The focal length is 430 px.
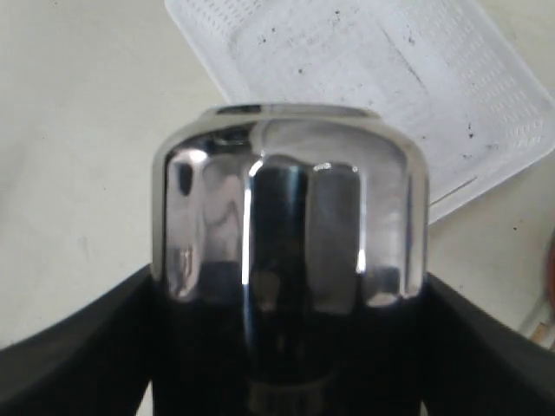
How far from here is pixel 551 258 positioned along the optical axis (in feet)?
0.987

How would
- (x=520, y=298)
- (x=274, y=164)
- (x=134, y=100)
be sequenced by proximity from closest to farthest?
(x=274, y=164) → (x=520, y=298) → (x=134, y=100)

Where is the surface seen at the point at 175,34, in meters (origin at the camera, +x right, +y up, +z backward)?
(-0.087, 0.135, -0.370)

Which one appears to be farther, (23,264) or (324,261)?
(23,264)

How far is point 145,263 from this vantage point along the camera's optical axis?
0.373 m

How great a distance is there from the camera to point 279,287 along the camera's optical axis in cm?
8.0

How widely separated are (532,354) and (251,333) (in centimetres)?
5.0

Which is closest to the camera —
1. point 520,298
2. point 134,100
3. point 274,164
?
point 274,164

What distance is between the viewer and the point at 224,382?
0.084 meters

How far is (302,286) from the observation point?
0.081 m

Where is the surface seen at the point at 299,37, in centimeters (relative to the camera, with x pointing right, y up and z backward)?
(1.9, 12.4, -34.7)

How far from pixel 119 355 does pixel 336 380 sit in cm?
4.4

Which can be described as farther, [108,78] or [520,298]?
[108,78]

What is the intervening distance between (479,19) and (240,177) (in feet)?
1.037

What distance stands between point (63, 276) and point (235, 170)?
0.369m

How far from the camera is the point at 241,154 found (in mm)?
81

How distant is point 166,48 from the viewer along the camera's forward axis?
1.219 feet

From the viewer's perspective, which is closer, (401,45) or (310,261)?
(310,261)

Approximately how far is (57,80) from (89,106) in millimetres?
41

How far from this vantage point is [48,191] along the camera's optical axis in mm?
393

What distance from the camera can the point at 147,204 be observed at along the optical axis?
1.223 feet

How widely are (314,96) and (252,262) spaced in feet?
0.920

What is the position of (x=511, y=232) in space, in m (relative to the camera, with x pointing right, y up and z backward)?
(0.171, -0.030, -0.314)
